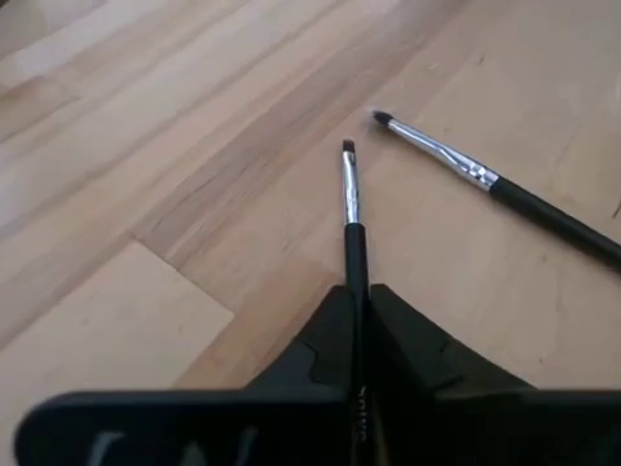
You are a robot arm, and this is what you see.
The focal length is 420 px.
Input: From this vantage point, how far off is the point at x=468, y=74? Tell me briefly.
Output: Looks like 4.5 inches.
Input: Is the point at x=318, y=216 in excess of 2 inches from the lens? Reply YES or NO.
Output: YES
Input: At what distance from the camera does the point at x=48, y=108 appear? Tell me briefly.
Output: 4.9 inches, roughly.
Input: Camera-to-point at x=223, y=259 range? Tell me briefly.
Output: Estimated at 3.8 inches.
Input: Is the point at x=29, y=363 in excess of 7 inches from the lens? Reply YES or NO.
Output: NO
